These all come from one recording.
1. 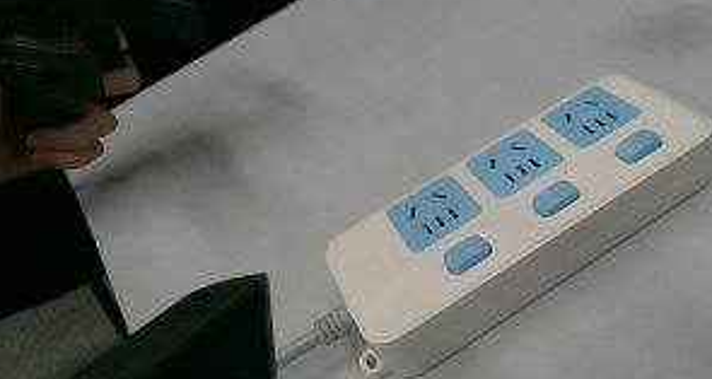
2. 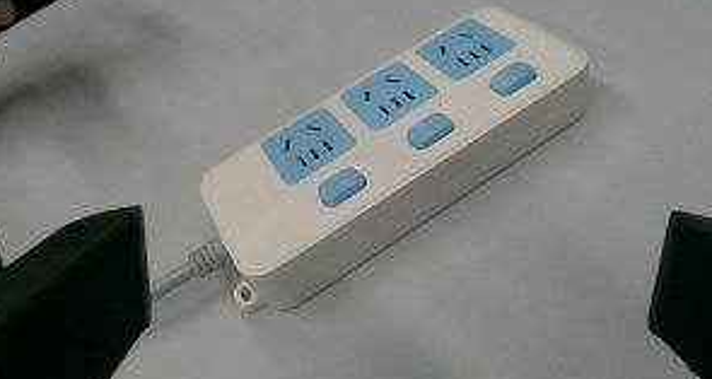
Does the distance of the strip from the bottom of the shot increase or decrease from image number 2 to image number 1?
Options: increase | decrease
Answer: decrease
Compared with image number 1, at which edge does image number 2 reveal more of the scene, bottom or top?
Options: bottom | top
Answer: bottom
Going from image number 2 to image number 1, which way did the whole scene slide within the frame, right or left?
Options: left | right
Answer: right
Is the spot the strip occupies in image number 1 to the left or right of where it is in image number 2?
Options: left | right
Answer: right
